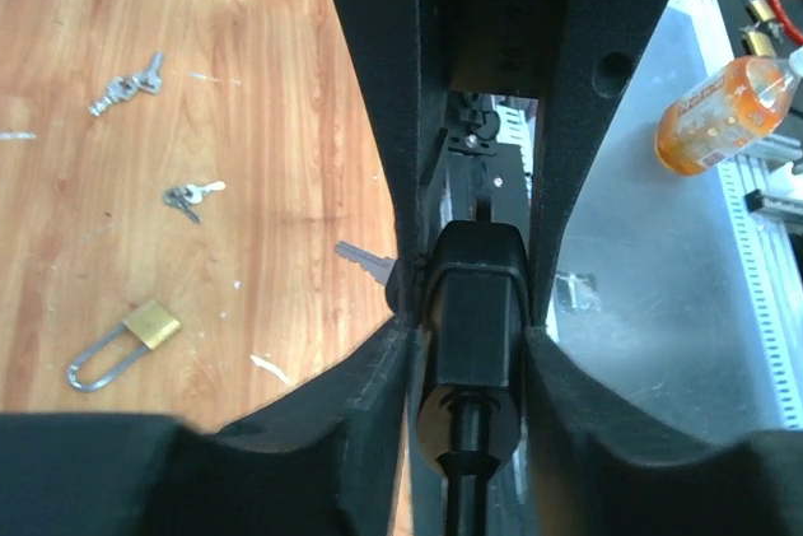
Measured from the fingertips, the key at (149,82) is 43 cm away.
